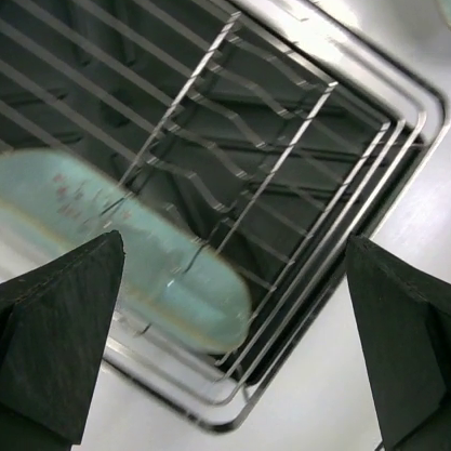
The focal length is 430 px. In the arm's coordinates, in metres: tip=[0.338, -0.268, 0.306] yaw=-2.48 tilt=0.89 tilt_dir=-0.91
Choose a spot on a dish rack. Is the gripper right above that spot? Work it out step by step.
Dish rack: pixel (274, 137)
Where the gripper would land: (244, 216)
Error right in the image ≈ 0.030 m
Error up in the image ≈ 0.078 m
Image right, in the arm's axes = (cos(yaw), sin(yaw)) = (cos(-2.48), sin(-2.48)) = (-0.789, -0.614)
Image up, in the arm's axes = (-sin(yaw), cos(yaw)) = (0.614, -0.789)
Move = error right × image right + error up × image up = 0.030 × (-0.789, -0.614) + 0.078 × (0.614, -0.789) = (0.024, -0.080) m
Target = tip + move = (0.338, -0.268) + (0.024, -0.080) = (0.362, -0.348) m
Length of the move = √(0.024² + (-0.080)²) = 0.084 m
Lined up (within 0.02 m)? 0.084 ≥ 0.02, so no
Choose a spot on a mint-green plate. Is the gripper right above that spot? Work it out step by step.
Mint-green plate: pixel (50, 196)
Where the gripper would land: (244, 216)
Error right in the image ≈ -0.143 m
Error up in the image ≈ 0.020 m
Image right, in the arm's axes = (cos(yaw), sin(yaw)) = (cos(-2.48), sin(-2.48)) = (-0.789, -0.614)
Image up, in the arm's axes = (-sin(yaw), cos(yaw)) = (0.614, -0.789)
Move = error right × image right + error up × image up = -0.143 × (-0.789, -0.614) + 0.020 × (0.614, -0.789) = (0.125, 0.072) m
Target = tip + move = (0.338, -0.268) + (0.125, 0.072) = (0.463, -0.196) m
Length of the move = √(0.125² + 0.072²) = 0.144 m
Lined up (within 0.02 m)? 0.144 ≥ 0.02, so no
